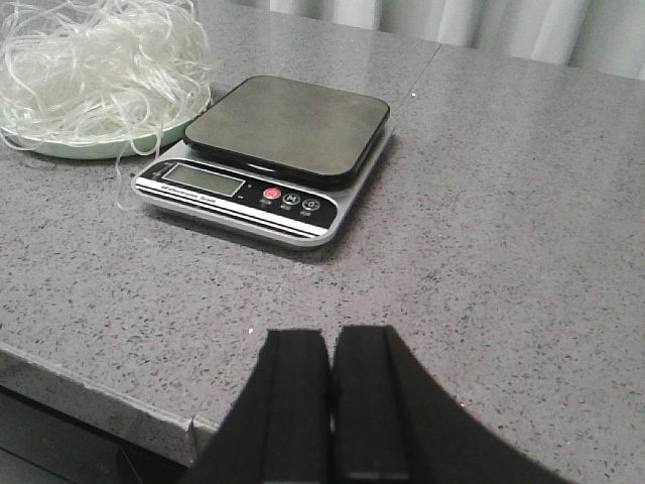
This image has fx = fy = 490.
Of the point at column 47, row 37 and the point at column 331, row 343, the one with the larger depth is the point at column 47, row 37.
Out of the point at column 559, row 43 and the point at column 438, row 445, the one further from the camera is the point at column 559, row 43.
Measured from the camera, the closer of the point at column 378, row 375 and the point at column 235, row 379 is the point at column 378, row 375.
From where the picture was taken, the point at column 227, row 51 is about 620 millimetres away.
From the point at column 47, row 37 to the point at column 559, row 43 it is 612 millimetres.
